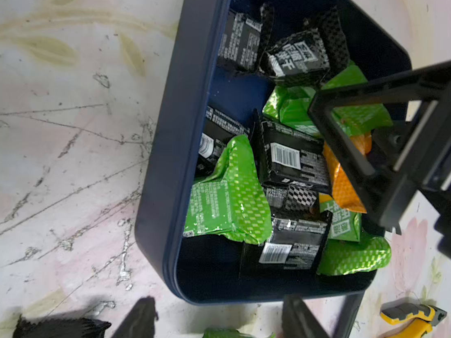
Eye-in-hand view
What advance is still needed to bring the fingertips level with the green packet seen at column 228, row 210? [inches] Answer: The green packet seen at column 228, row 210: 3.1 in.
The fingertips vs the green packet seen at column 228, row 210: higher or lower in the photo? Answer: In the photo, the fingertips appear lower than the green packet seen at column 228, row 210.
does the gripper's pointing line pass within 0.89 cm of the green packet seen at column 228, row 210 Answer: no
